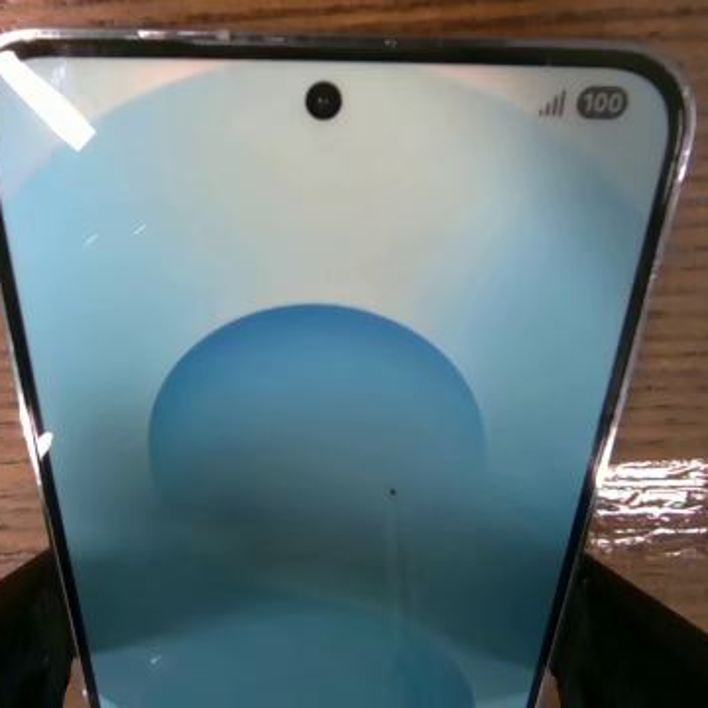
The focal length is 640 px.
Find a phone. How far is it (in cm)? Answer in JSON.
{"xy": [325, 227], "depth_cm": 6.4}
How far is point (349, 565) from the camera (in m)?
0.08
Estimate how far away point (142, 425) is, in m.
0.07
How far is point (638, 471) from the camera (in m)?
0.09
